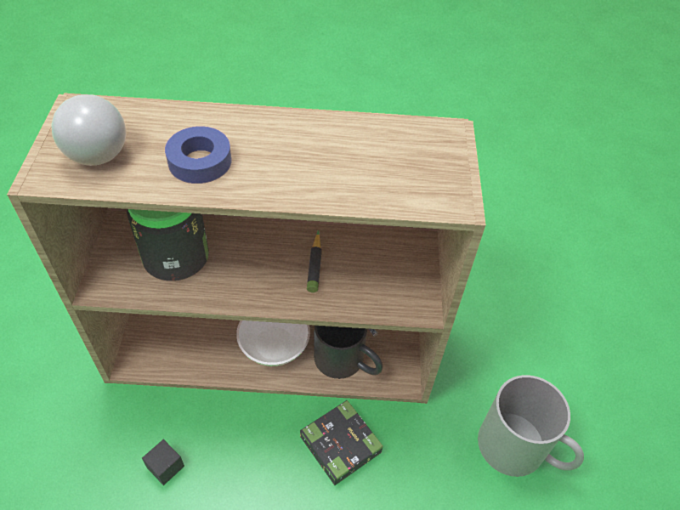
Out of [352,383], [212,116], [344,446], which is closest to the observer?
[212,116]

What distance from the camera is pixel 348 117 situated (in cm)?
69.7

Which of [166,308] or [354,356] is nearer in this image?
[166,308]

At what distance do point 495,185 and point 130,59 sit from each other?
808 millimetres

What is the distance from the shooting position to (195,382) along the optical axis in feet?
2.94

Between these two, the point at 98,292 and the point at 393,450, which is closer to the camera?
the point at 98,292

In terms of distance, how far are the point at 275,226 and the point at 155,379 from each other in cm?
27.8

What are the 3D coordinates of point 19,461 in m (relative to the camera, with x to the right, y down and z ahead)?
(-0.410, 0.264, 0.827)

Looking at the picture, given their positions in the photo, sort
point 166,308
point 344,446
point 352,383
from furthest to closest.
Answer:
point 352,383 > point 344,446 > point 166,308

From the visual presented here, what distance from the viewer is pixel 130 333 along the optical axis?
3.085 feet

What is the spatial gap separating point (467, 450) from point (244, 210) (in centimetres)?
47.2

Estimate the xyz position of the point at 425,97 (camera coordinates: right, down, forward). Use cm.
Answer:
(17.6, -32.6, 133.1)

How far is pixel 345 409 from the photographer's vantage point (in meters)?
0.86

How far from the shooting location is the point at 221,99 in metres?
1.30

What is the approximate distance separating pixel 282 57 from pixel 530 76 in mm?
538

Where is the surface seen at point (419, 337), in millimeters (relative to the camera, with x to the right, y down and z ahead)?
(118, 123, 955)

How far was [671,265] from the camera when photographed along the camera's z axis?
107.5cm

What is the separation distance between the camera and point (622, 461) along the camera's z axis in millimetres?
860

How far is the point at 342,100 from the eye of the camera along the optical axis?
131.3 centimetres

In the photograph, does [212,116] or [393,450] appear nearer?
[212,116]

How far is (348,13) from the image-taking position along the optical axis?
4.982 feet

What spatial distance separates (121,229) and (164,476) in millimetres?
314

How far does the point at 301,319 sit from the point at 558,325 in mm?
453
